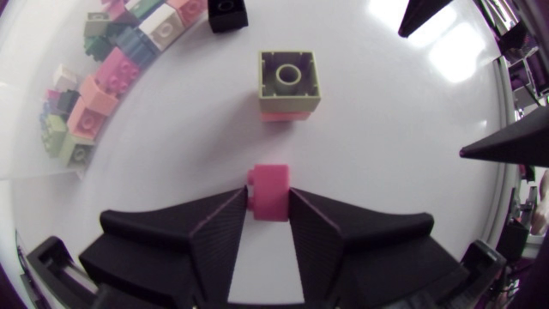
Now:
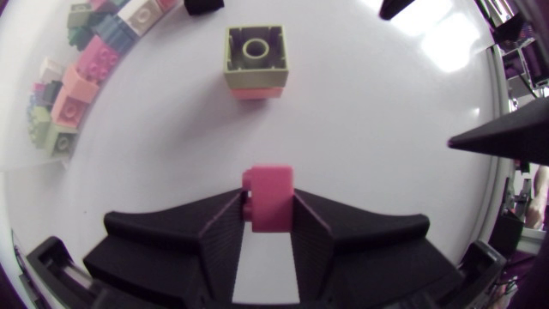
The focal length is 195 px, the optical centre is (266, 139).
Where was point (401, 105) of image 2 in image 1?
[415, 124]
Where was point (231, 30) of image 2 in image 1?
[263, 54]
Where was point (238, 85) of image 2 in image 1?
[271, 109]
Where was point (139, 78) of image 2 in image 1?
[162, 94]
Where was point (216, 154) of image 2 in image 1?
[243, 173]
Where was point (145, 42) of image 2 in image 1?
[166, 57]
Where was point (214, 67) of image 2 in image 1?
[240, 87]
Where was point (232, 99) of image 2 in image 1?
[258, 120]
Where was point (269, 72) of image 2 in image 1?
[303, 99]
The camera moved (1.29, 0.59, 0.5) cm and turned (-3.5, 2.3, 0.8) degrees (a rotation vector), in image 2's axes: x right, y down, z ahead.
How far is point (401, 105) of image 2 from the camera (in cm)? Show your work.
Match in image 1: (415, 124)
Lens distortion: too large to triangulate
Estimated depth ≈ 13.7 cm
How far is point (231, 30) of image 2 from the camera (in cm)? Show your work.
Match in image 1: (263, 54)
Lens distortion: too large to triangulate
Estimated depth ≈ 9.4 cm
